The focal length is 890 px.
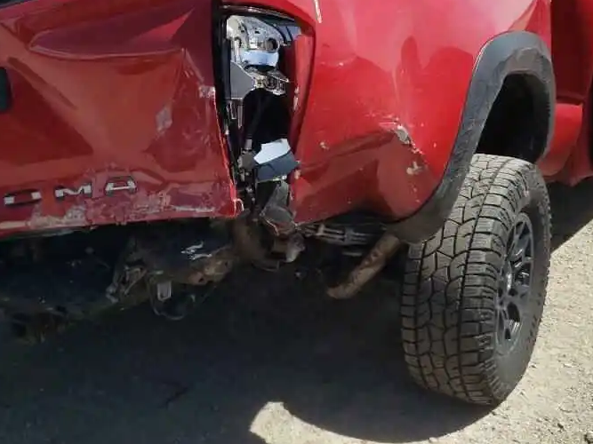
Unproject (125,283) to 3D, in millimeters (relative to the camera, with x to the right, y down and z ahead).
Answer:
(-472, 170, 2464)

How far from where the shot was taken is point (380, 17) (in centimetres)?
240

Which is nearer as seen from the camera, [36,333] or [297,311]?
[36,333]

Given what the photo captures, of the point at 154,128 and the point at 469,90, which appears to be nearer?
the point at 154,128

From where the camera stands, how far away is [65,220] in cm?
232

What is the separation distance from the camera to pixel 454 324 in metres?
2.95

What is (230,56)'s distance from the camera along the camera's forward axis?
6.99 ft

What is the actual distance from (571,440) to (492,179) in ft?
2.98

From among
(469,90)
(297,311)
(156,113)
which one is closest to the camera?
(156,113)

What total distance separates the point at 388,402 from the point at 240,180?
1.43 meters

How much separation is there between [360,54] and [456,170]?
0.54 metres

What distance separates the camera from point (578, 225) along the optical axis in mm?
5112

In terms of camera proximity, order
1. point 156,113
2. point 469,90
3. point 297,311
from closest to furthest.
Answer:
point 156,113 → point 469,90 → point 297,311

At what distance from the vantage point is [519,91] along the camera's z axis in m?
3.39

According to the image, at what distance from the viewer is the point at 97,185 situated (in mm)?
2272

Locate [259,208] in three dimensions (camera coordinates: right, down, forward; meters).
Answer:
(-0.09, -0.04, 2.26)

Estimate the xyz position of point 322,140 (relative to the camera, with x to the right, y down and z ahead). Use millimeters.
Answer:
(66, -209, 2285)

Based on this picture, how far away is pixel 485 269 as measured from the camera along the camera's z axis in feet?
9.59

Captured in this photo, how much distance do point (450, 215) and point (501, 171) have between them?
0.34 m

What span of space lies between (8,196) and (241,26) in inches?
31.4

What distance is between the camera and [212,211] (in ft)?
7.13

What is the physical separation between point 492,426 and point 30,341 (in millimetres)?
1596
